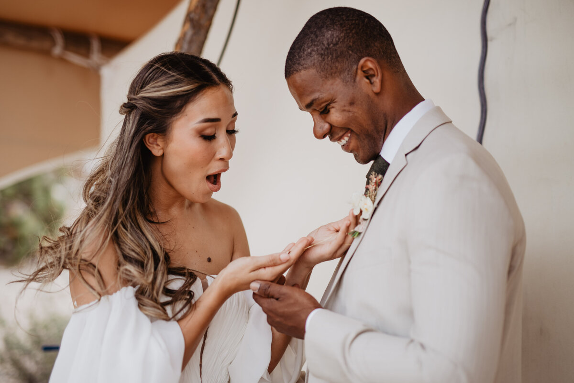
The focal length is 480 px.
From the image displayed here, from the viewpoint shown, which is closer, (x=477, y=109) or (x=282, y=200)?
(x=477, y=109)

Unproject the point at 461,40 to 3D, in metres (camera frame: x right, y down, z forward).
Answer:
(0.98, -0.85, 2.71)

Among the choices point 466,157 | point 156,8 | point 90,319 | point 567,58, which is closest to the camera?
point 466,157

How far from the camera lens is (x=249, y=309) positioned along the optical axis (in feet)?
7.34

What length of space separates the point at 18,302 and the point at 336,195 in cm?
449

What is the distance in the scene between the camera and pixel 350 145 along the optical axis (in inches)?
71.7

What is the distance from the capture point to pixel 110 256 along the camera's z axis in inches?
73.9

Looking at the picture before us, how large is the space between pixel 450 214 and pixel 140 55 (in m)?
4.92

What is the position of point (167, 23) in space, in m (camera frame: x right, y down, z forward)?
(-1.31, -1.85, 5.33)

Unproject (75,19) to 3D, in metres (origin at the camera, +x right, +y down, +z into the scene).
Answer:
(-2.32, -1.88, 5.30)

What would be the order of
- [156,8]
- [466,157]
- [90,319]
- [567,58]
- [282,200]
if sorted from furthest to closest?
1. [156,8]
2. [282,200]
3. [567,58]
4. [90,319]
5. [466,157]

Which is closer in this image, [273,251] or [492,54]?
[492,54]

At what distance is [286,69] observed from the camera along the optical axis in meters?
1.82

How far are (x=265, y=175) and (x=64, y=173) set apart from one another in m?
2.01

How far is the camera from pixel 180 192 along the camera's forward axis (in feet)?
6.98

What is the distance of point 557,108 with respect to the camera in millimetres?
2262

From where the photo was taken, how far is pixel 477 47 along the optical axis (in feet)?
8.60

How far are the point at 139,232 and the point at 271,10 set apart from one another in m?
2.72

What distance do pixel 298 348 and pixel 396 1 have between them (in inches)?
90.3

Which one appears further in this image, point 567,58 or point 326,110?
point 567,58

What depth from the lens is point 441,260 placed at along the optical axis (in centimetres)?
127

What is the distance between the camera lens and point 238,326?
2.14m

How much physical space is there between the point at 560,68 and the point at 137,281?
211 cm
